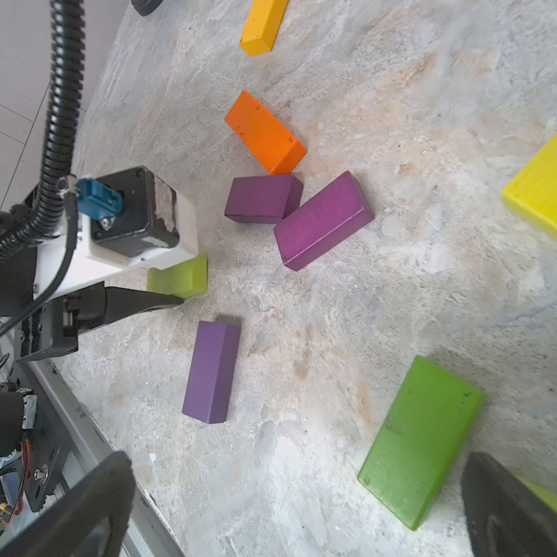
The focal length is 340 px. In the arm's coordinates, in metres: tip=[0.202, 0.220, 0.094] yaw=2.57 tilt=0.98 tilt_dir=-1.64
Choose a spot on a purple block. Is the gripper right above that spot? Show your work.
Purple block: pixel (334, 214)
Where the gripper would land: (395, 445)
Error right in the image ~ -0.025 m
Error up in the image ~ 0.115 m
Image right, in the arm's axes = (cos(yaw), sin(yaw)) = (cos(2.57), sin(2.57)) = (-0.841, 0.541)
Image up, in the arm's axes = (-sin(yaw), cos(yaw)) = (-0.541, -0.841)
Move = error right * image right + error up * image up = -0.025 * (-0.841, 0.541) + 0.115 * (-0.541, -0.841) = (-0.041, -0.110) m
Target = tip + move = (0.202, 0.220) + (-0.041, -0.110) = (0.161, 0.110) m
Distance to move = sqrt((-0.041)**2 + (-0.110)**2) = 0.117 m
Lined up (within 0.02 m)? 0.117 >= 0.02, so no
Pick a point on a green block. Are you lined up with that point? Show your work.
Green block: pixel (434, 409)
Where the gripper would land: (395, 445)
Error right in the image ~ 0.019 m
Error up in the image ~ 0.015 m
Image right, in the arm's axes = (cos(yaw), sin(yaw)) = (cos(2.57), sin(2.57)) = (-0.841, 0.541)
Image up, in the arm's axes = (-sin(yaw), cos(yaw)) = (-0.541, -0.841)
Move = error right * image right + error up * image up = 0.019 * (-0.841, 0.541) + 0.015 * (-0.541, -0.841) = (-0.024, -0.002) m
Target = tip + move = (0.202, 0.220) + (-0.024, -0.002) = (0.178, 0.218) m
Distance to move = sqrt((-0.024)**2 + (-0.002)**2) = 0.024 m
Lined up (within 0.02 m)? 0.024 >= 0.02, so no
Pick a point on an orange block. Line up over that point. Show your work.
Orange block: pixel (270, 140)
Where the gripper would land: (395, 445)
Error right in the image ~ -0.074 m
Error up in the image ~ 0.185 m
Image right, in the arm's axes = (cos(yaw), sin(yaw)) = (cos(2.57), sin(2.57)) = (-0.841, 0.541)
Image up, in the arm's axes = (-sin(yaw), cos(yaw)) = (-0.541, -0.841)
Move = error right * image right + error up * image up = -0.074 * (-0.841, 0.541) + 0.185 * (-0.541, -0.841) = (-0.038, -0.196) m
Target = tip + move = (0.202, 0.220) + (-0.038, -0.196) = (0.164, 0.024) m
Distance to move = sqrt((-0.038)**2 + (-0.196)**2) = 0.200 m
Lined up already (within 0.02 m)? 0.200 >= 0.02, so no
